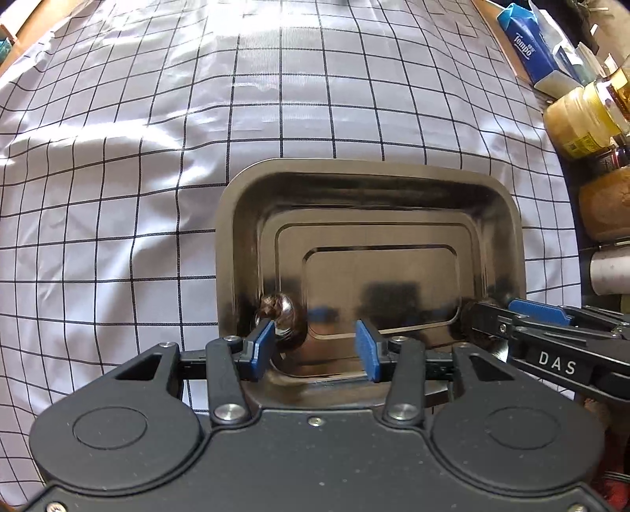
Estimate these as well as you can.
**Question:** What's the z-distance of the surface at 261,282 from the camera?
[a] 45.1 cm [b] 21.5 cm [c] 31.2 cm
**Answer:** [b] 21.5 cm

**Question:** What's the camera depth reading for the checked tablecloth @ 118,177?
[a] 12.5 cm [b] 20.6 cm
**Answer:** [b] 20.6 cm

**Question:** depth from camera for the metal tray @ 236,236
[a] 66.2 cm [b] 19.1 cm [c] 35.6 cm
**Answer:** [b] 19.1 cm

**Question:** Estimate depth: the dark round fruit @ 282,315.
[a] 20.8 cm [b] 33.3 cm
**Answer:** [a] 20.8 cm

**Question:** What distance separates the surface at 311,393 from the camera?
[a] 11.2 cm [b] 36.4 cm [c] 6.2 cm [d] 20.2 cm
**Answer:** [d] 20.2 cm

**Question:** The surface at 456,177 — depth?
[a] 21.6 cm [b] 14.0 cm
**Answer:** [a] 21.6 cm

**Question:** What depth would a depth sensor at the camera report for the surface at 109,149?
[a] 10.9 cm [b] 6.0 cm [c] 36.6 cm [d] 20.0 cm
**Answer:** [d] 20.0 cm

